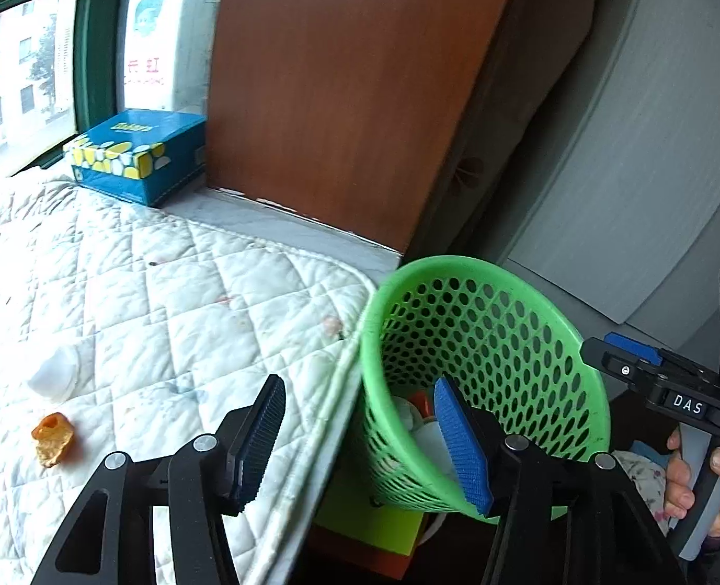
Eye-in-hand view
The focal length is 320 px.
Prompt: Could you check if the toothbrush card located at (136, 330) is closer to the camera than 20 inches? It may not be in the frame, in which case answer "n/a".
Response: n/a

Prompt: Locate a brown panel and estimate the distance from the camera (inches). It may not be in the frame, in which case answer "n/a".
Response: (348, 76), 10.7 inches

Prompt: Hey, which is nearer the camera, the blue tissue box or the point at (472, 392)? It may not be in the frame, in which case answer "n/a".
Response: Closer: the blue tissue box

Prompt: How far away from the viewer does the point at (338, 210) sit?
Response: Approximately 15.2 inches.

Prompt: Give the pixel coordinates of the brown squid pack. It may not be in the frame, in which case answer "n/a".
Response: n/a

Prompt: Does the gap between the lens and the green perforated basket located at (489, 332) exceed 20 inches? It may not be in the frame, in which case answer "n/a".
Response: No.

